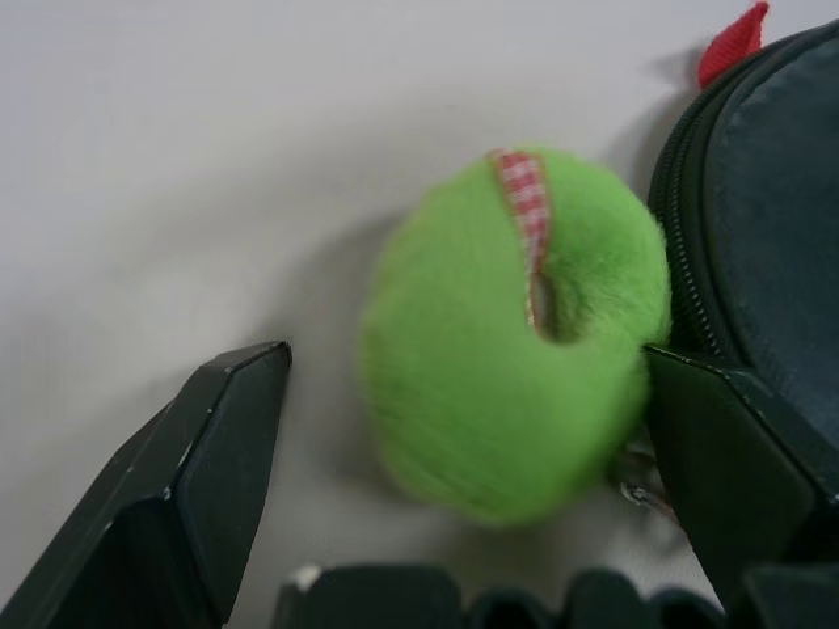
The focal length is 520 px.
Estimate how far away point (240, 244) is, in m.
0.113
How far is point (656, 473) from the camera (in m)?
0.099
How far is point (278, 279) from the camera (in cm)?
11.2
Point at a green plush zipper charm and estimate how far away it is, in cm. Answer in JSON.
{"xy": [502, 406], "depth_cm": 8.0}
